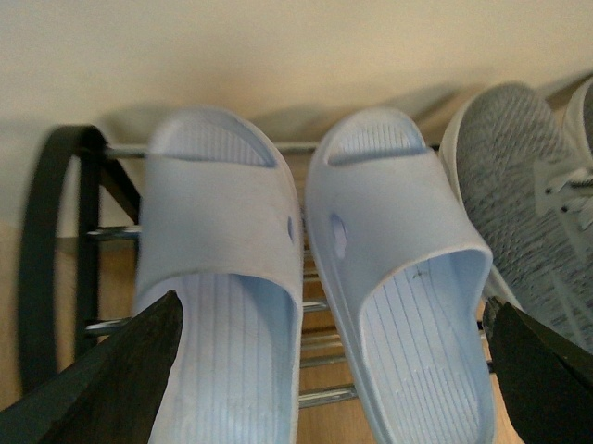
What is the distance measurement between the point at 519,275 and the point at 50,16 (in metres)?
0.306

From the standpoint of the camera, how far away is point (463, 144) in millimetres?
258

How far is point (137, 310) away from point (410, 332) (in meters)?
0.164

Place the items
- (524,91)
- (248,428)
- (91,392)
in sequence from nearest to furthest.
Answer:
(91,392)
(248,428)
(524,91)

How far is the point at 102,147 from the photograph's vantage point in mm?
233

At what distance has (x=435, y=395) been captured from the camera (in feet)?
0.735

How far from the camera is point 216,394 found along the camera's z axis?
21.1cm

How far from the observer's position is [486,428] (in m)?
0.219

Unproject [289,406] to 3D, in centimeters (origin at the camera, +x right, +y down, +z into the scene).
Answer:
(-0.4, 10.6, 21.7)

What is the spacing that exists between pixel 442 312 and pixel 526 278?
54mm

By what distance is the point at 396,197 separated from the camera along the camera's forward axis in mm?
229

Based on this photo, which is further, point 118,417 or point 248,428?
point 248,428

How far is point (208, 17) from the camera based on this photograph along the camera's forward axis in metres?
0.213

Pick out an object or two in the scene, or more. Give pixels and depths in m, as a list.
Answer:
- shoe (528, 203): 0.228 m

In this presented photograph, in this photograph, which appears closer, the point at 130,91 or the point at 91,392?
the point at 91,392

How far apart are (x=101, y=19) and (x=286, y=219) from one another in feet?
0.499

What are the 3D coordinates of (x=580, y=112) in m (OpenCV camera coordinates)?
(0.231, -0.093, 0.298)

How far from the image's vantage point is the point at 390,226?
0.219 m
